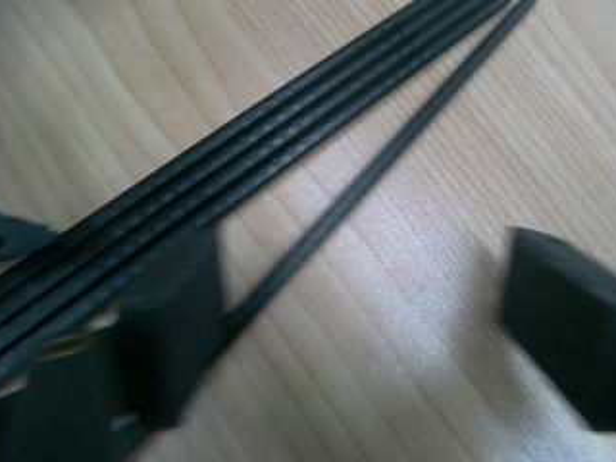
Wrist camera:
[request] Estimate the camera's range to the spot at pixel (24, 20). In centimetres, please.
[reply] 13.4 cm
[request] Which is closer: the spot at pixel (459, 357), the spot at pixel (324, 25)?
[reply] the spot at pixel (459, 357)
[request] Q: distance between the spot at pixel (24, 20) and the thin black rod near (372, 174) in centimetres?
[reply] 12.0 cm
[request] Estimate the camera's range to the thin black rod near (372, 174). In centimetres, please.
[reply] 11.3 cm
